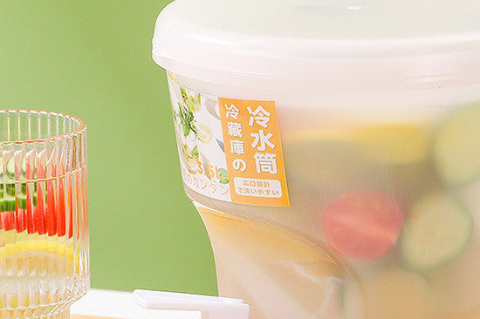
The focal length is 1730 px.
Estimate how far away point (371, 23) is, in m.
0.73
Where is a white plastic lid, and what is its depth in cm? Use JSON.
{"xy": [355, 30], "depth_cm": 72.5}
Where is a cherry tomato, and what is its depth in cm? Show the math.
Location: (361, 224)
Edges: (322, 229), (401, 219)
Size in pixels = √((401 - 322)² + (229 - 219)²) = 80 px
Physical size ≈ 3.4 cm
Depth = focal length × physical size / size in pixels = 1730 × 3.4 / 80 = 73.5 cm
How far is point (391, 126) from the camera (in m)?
0.72
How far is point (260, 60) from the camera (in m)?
0.72
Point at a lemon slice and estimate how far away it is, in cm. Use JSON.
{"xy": [19, 253], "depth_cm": 79.4}
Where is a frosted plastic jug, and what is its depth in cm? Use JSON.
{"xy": [362, 198], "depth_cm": 72.8}
